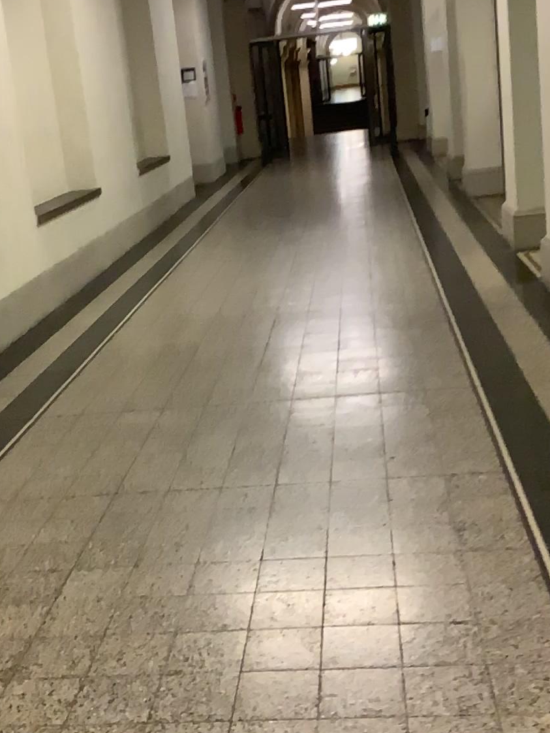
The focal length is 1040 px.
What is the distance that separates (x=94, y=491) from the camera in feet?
12.8

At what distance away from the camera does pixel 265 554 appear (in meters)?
3.27

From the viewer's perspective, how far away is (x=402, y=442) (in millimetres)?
4109

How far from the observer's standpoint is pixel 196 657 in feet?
8.93

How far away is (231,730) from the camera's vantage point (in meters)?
2.41

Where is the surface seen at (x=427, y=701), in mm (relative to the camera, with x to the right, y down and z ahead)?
(346, 766, 2451)

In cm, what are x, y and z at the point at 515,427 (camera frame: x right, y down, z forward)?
(94, 24, 415)

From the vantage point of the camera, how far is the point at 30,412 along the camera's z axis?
193 inches

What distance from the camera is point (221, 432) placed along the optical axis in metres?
4.39

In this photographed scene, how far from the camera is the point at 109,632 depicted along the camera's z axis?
114 inches

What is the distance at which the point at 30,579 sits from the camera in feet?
10.6

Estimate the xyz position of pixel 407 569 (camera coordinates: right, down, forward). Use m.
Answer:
(0.38, 0.59, 3.09)
